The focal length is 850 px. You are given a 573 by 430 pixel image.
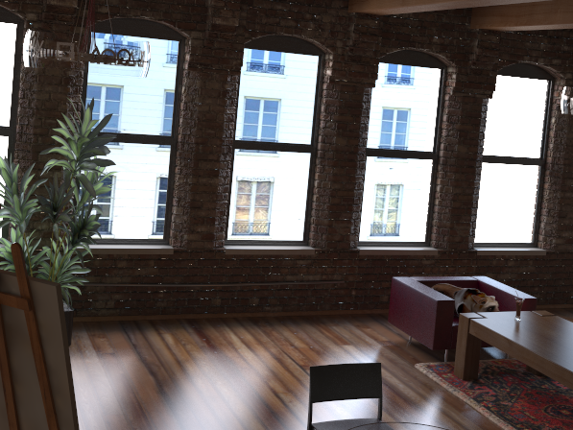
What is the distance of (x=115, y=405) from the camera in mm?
6215

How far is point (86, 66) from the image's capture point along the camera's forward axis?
5.28 metres

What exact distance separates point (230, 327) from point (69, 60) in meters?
3.71

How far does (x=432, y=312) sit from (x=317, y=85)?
2662 millimetres

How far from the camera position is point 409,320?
791cm

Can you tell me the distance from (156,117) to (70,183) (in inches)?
52.2

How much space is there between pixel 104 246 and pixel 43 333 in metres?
4.91

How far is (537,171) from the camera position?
985 centimetres

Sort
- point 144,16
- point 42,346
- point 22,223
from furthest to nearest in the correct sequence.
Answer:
point 144,16, point 22,223, point 42,346

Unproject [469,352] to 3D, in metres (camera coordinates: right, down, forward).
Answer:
(1.54, 1.15, 7.19)

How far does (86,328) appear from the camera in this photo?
7902 mm

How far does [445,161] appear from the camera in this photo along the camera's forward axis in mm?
9256

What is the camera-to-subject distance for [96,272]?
8.07 m

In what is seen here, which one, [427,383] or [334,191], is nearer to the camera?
[427,383]

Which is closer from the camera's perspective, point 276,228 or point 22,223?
point 22,223

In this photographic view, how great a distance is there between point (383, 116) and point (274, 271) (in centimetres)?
202

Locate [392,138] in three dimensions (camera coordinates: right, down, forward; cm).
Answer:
(114, -82, 913)

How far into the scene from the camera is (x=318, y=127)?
8759mm

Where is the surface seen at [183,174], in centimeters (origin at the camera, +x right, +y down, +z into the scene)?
(-98, -40, 824)

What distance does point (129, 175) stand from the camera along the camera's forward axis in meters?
8.18

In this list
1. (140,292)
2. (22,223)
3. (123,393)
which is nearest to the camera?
(123,393)

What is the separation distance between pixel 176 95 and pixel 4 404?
503 centimetres

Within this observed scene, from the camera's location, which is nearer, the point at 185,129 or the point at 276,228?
the point at 185,129
